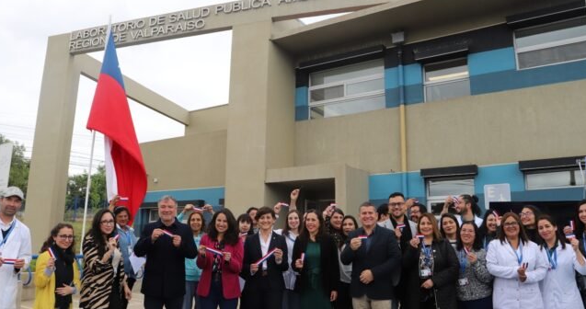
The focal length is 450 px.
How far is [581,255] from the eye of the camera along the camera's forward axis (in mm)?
4513

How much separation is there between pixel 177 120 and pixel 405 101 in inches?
411

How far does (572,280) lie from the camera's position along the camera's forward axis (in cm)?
457

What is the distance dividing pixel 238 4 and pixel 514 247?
10454 mm

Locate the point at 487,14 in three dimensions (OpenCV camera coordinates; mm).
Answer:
(4574, -3305, 10520)

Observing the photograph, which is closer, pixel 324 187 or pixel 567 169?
pixel 567 169

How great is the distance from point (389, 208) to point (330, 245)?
100 centimetres

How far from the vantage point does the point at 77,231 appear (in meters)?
35.0

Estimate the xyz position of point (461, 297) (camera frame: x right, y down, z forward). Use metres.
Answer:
(1.87, 1.59, 4.97)

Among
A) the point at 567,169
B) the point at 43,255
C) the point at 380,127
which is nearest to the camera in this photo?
the point at 43,255

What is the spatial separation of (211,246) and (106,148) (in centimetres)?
365

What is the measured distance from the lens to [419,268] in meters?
5.21

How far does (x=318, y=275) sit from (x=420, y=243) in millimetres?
1267

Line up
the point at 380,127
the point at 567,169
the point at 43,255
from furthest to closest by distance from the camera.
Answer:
the point at 380,127, the point at 567,169, the point at 43,255

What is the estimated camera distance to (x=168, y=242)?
512cm

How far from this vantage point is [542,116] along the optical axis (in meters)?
9.51

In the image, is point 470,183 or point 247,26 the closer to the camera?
point 470,183

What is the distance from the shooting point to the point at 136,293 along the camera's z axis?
454 inches

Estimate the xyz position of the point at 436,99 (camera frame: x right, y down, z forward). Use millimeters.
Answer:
(3540, -1350, 11022)

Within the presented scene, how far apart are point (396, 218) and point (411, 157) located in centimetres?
538

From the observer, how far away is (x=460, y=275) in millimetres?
5027

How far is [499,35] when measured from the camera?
1033 centimetres

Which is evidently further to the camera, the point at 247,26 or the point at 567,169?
the point at 247,26
